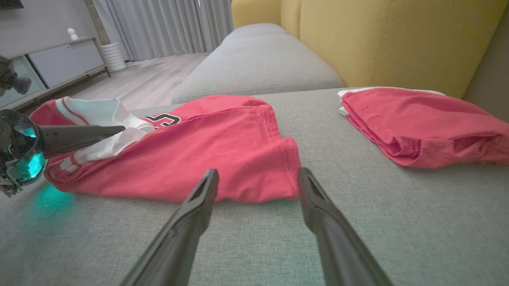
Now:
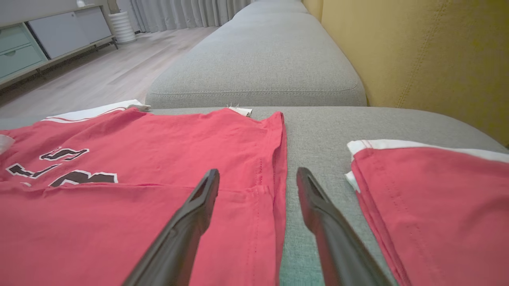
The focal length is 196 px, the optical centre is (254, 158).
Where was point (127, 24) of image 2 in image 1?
[118, 53]
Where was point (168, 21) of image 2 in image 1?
[156, 50]
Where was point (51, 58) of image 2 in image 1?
[49, 88]
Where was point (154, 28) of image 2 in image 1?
[143, 56]
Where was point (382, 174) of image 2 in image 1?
[358, 101]
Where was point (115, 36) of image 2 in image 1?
[107, 65]
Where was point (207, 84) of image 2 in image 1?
[224, 86]
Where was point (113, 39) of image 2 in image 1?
[105, 68]
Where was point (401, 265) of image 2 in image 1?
[373, 134]
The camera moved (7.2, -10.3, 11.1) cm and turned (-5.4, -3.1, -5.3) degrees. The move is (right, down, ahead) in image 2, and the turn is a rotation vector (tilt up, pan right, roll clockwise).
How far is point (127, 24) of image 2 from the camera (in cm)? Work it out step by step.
Same point in image 1: (118, 53)
Lens distortion: too large to triangulate
Depth ≈ 258.0 cm
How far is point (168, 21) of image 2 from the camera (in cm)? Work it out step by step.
Same point in image 1: (156, 50)
Lens distortion: small
Corrected for the turn = (156, 50) rotated by (5.4, 3.1, 5.3) degrees = (175, 19)
Parallax in x = 175 - 168 = 7 px, too small to triangulate
Depth ≈ 312.8 cm
